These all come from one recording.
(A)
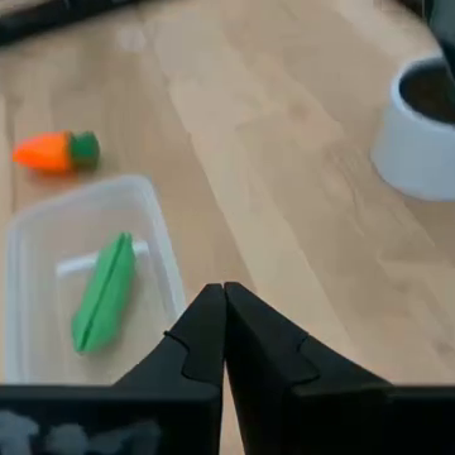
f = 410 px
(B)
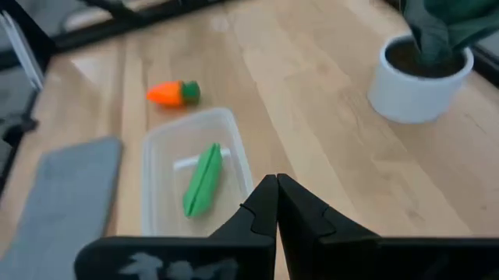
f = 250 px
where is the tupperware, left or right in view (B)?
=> left
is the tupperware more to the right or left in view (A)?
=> left
